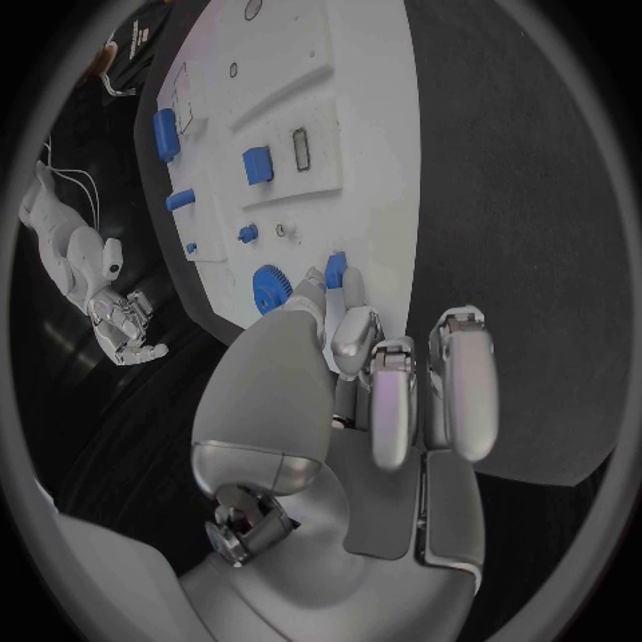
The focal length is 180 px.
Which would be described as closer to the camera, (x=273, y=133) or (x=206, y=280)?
(x=273, y=133)

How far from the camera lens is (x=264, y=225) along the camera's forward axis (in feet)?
0.52

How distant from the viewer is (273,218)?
14.8 cm

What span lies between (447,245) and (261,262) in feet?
0.56

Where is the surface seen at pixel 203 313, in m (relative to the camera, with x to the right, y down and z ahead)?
(-0.278, -0.021, 0.372)

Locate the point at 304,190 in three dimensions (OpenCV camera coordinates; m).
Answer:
(-0.013, -0.076, 0.115)

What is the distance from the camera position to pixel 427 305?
4.73 inches

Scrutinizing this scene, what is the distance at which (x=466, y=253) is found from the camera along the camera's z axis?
0.294 ft

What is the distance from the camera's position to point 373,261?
0.12m

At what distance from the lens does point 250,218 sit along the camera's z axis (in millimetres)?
161

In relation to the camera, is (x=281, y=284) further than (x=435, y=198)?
Yes

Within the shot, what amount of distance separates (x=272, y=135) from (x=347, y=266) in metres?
0.10

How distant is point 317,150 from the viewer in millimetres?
96

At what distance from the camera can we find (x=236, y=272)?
21.7cm

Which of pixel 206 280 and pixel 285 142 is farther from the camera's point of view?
pixel 206 280

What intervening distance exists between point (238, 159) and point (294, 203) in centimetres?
6.6

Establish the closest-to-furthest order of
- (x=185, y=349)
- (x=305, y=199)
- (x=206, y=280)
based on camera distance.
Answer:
(x=305, y=199) → (x=206, y=280) → (x=185, y=349)

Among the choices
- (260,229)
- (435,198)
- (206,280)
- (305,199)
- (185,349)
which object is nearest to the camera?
(435,198)

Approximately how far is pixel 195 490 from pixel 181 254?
531 mm

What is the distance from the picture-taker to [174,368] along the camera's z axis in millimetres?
725

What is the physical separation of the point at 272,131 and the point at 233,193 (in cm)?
7.5

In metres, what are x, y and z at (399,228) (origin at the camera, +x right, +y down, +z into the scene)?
(0.048, -0.049, 0.103)
